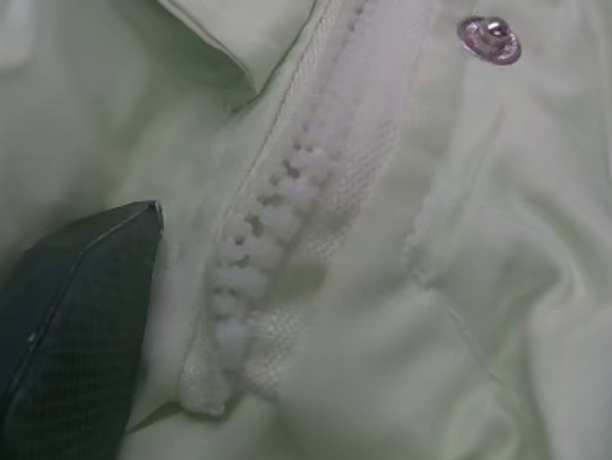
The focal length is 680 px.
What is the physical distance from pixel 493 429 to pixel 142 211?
0.171ft

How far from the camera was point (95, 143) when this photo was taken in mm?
97

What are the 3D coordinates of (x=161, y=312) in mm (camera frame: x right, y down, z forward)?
(-20, 11, 94)

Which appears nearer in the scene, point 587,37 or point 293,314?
point 293,314

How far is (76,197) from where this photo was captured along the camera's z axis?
0.096 metres

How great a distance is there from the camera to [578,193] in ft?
0.308

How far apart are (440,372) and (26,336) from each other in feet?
0.160

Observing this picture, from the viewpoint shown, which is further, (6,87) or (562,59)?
(562,59)

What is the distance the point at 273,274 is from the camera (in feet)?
0.291

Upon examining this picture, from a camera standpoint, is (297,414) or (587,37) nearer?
(297,414)

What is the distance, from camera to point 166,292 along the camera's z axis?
0.310ft

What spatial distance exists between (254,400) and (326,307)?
16 millimetres

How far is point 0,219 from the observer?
0.085 m

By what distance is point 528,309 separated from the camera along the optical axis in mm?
89

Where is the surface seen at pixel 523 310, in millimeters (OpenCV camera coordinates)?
(28, 10, 89)

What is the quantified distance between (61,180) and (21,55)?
0.017 m

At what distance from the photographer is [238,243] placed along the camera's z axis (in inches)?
3.49

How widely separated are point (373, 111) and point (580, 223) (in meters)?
0.032

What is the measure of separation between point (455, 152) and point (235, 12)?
3.8cm

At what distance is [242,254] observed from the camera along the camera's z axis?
8.9 centimetres

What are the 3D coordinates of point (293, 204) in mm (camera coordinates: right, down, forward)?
(-2, -3, 89)
